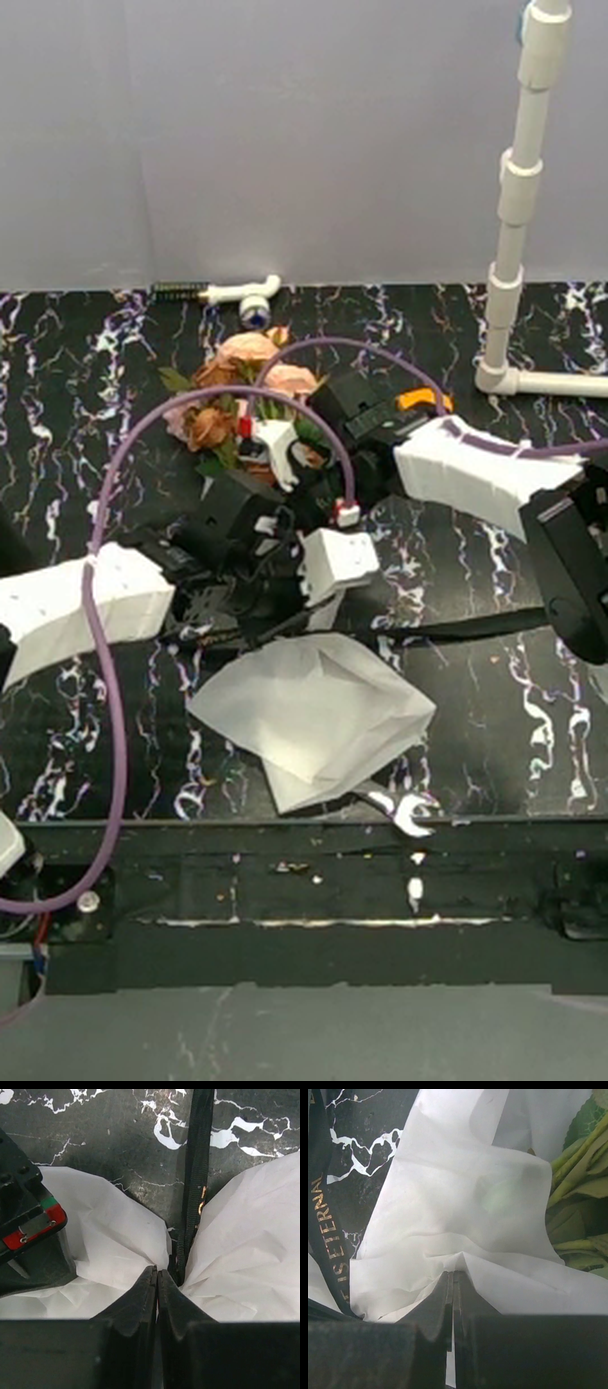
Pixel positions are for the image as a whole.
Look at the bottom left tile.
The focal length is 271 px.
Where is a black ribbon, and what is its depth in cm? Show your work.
Location: (194, 1164)
Edges: (185, 1186), (206, 1188)
Size in the image = √((206 - 185)² + (1188 - 1186)²) = 21 px
True size ≈ 1.4 cm
Distance from the camera = focal length × true size / size in the image = 271 × 1.4 / 21 = 18.1 cm
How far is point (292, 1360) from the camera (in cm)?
3.1
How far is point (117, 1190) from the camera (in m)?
0.155
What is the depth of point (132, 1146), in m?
0.169
